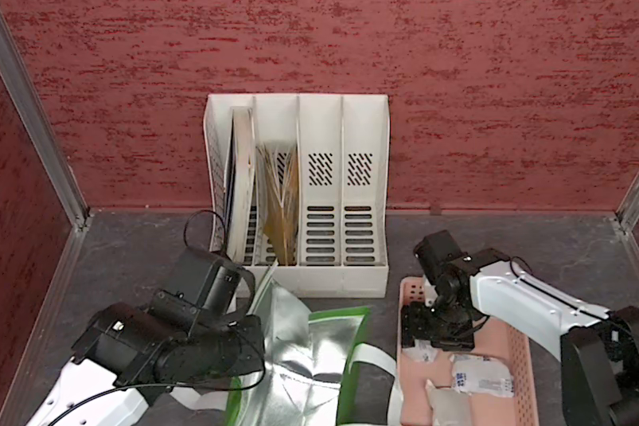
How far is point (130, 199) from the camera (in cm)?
124.4
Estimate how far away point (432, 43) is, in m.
0.97
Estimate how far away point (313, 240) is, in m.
1.18
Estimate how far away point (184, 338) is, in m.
0.51
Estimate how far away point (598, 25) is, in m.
0.95
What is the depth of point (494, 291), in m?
0.69
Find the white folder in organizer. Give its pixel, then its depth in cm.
(242, 193), 100.0 cm
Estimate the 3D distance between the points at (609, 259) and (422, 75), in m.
0.56
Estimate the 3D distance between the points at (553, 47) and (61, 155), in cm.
93.2
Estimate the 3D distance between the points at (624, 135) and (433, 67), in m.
0.42
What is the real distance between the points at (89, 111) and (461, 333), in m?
0.79
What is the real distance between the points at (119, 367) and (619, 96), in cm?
99.2
